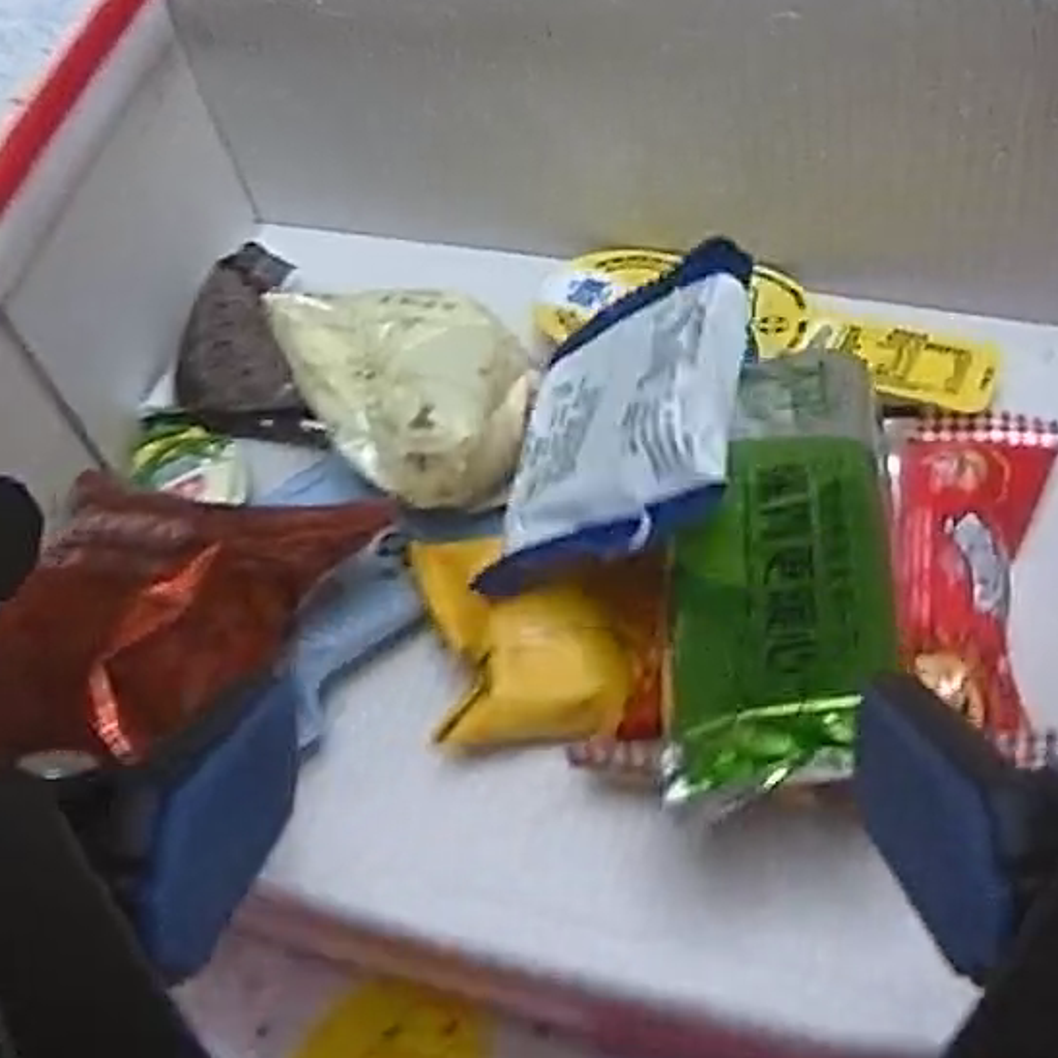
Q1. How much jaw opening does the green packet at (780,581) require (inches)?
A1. 1.7 inches

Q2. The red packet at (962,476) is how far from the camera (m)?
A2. 0.314 metres

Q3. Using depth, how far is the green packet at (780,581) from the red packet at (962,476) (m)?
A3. 0.060 metres

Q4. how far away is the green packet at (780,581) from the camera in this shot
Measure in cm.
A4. 27.8 centimetres

